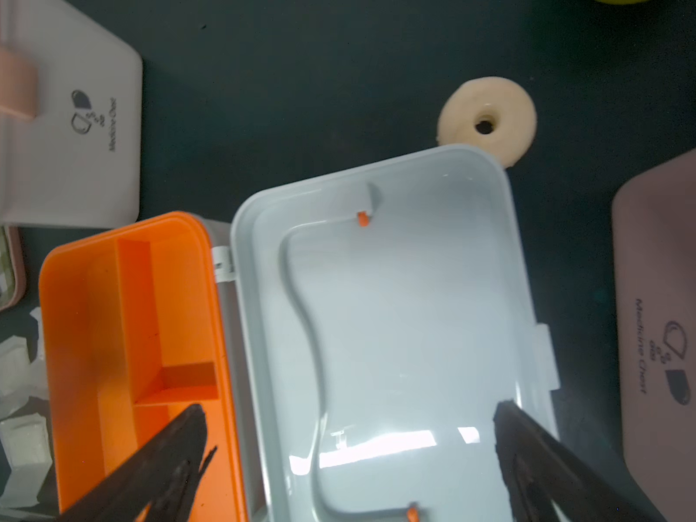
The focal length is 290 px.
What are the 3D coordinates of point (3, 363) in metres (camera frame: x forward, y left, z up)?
(0.456, 0.544, -0.150)

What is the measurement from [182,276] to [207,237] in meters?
0.057

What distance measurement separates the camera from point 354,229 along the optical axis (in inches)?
7.17

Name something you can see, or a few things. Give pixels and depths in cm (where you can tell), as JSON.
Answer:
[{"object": "open kit", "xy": [85, 348], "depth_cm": 23.1}, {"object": "beige ring", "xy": [486, 120]}]

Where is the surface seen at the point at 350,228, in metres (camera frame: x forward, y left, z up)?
(0.182, -0.002, 0.019)

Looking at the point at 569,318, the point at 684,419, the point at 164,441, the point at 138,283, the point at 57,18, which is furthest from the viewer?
the point at 57,18

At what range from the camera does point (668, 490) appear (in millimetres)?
166

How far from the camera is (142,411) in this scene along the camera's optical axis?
0.662 ft

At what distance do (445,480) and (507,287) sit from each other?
110mm

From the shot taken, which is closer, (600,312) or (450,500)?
(450,500)

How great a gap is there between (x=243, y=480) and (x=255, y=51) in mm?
365

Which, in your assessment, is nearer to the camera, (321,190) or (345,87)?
(321,190)

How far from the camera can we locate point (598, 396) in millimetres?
227

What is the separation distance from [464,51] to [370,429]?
0.945 ft

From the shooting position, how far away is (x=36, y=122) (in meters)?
0.257

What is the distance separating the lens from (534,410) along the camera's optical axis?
15.9 cm

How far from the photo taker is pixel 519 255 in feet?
0.518

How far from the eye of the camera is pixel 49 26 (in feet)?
0.847
